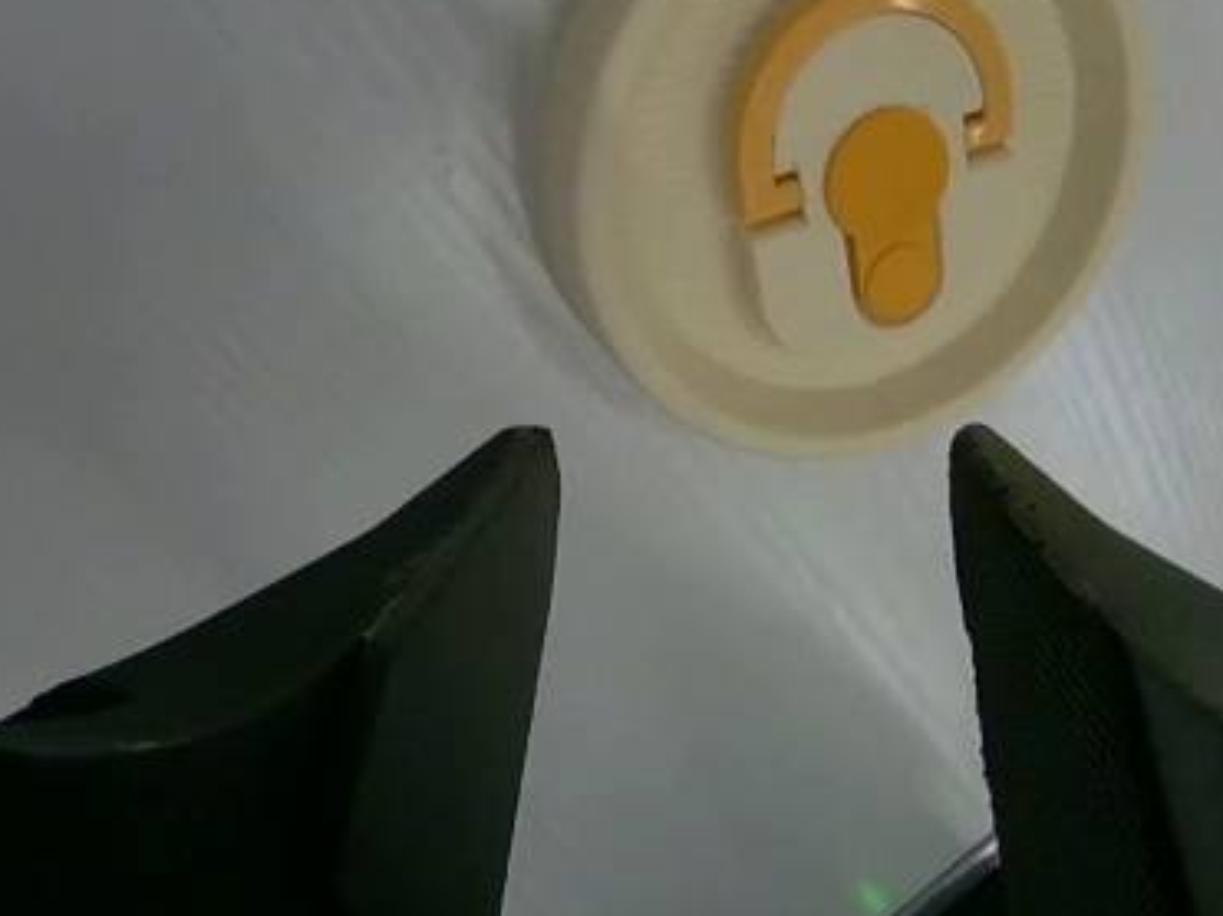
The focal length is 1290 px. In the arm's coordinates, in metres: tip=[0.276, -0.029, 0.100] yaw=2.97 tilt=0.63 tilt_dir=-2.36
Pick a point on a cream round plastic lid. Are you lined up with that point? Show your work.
Cream round plastic lid: pixel (845, 120)
Going straight down, the gripper lands at: (575, 266)
Offset right in the picture ≈ 0.048 m
Offset up in the picture ≈ 0.021 m
Picture right, in the arm's axes = (cos(yaw), sin(yaw)) = (cos(2.97), sin(2.97)) = (-0.985, 0.171)
Picture up, in the arm's axes = (-sin(yaw), cos(yaw)) = (-0.171, -0.985)
Move = offset right · picture right + offset up · picture up = 0.048 · (-0.985, 0.171) + 0.021 · (-0.171, -0.985) = (-0.051, -0.012) m
Goal = tip + move = (0.276, -0.029) + (-0.051, -0.012) = (0.225, -0.041) m
Length of the move = √((-0.051)² + (-0.012)²) = 0.052 m
Lined up (within 0.02 m)? 0.052 ≥ 0.02, so no
